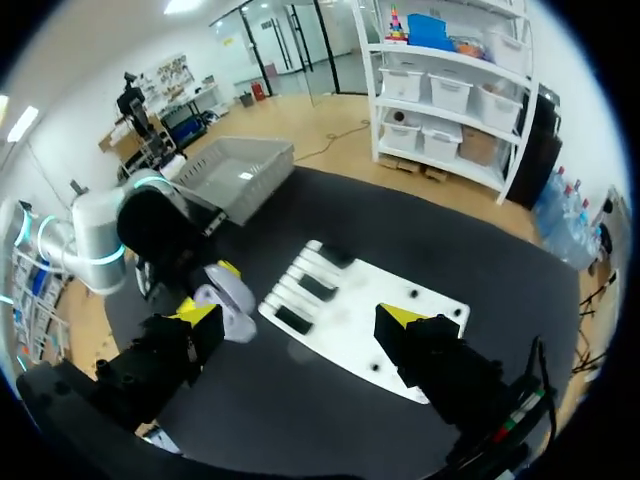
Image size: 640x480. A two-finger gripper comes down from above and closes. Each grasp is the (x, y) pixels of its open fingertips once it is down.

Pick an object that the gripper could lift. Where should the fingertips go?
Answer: [[286, 333], [303, 311]]

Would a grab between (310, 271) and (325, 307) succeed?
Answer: Yes

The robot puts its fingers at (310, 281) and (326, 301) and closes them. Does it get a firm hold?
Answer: No

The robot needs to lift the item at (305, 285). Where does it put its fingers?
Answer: [[310, 302], [325, 279]]

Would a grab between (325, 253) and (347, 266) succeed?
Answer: No

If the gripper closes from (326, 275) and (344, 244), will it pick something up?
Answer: Yes

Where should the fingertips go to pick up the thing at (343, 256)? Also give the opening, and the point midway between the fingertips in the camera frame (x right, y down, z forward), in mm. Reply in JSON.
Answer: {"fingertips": [[320, 272], [352, 247]], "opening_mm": 68, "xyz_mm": [47, 42, 338]}

